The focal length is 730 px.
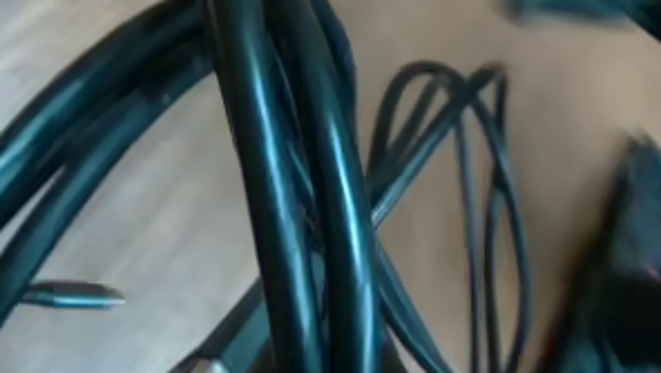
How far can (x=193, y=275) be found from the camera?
1.199 feet

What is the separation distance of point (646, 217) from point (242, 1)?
0.516 m

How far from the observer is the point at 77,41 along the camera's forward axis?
0.346 m

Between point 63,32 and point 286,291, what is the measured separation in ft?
1.024

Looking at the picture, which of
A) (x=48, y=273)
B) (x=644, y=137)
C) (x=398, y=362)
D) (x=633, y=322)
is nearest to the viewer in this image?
(x=398, y=362)

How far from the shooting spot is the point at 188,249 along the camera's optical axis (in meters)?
0.366

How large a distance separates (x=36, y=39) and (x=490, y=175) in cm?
29.2

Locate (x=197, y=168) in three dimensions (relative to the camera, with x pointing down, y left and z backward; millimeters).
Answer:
(-10, 68, -373)

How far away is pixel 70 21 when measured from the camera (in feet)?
1.131

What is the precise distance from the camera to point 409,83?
0.457m

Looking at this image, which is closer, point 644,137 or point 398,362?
point 398,362

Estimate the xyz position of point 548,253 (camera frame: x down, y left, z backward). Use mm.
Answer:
(46, -151, -506)

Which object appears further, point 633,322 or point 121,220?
point 633,322

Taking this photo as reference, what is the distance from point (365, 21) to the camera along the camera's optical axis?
1.453ft

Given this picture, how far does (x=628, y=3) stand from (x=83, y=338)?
0.873 ft

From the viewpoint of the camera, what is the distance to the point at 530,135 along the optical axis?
20.12 inches

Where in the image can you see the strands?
[273, 92]

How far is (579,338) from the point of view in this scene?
0.473m
